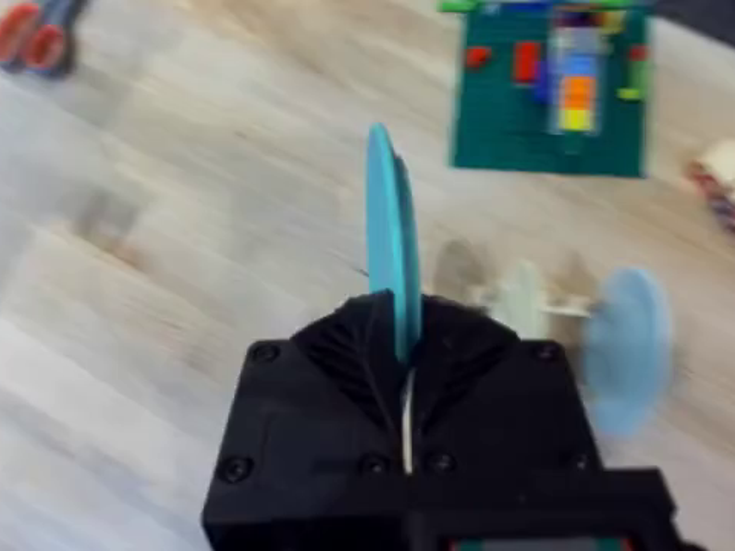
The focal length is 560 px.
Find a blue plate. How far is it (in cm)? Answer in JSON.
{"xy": [630, 326], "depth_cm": 37.1}
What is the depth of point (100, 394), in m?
0.462
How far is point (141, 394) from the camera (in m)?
0.460
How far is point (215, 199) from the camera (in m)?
0.485
